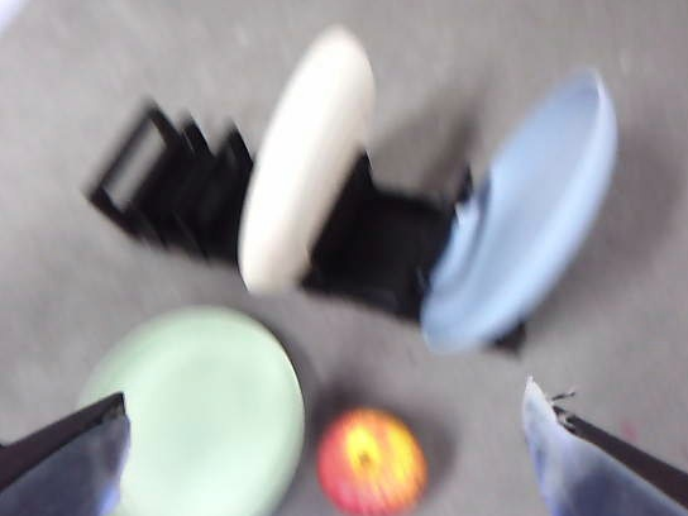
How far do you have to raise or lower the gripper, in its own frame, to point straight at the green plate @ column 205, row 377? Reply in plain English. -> The up/down offset of the green plate @ column 205, row 377 from the tool axis, in the gripper frame, is 17.0 cm down.
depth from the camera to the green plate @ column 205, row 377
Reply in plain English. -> The estimated depth of the green plate from the camera is 49.6 cm.
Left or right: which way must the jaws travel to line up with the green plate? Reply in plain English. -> Relative to the gripper, the green plate is on the left.
